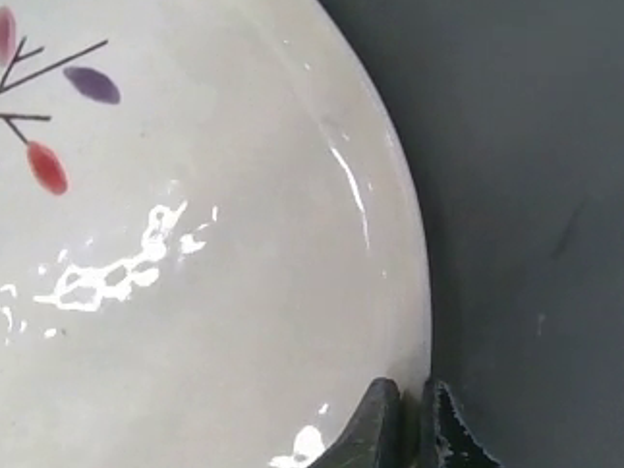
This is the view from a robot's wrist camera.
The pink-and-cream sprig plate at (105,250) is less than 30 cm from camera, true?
Yes
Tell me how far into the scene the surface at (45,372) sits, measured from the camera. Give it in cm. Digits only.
17.2
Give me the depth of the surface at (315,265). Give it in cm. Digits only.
16.1
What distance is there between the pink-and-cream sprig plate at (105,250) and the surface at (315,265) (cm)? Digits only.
4.6
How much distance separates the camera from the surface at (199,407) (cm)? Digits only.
16.4
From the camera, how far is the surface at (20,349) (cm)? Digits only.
17.3
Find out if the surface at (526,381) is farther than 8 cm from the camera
Yes
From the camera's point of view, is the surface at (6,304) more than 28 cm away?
No
